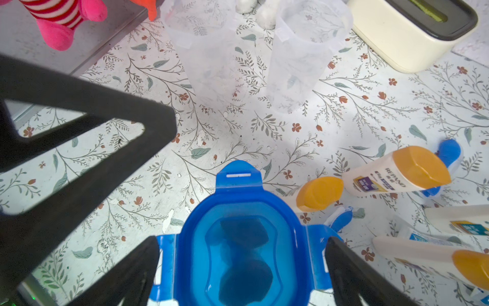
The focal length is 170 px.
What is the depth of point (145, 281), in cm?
8.4
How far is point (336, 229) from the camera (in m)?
0.239
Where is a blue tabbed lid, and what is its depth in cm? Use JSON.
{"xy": [238, 191], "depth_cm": 11.5}
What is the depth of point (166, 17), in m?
0.187
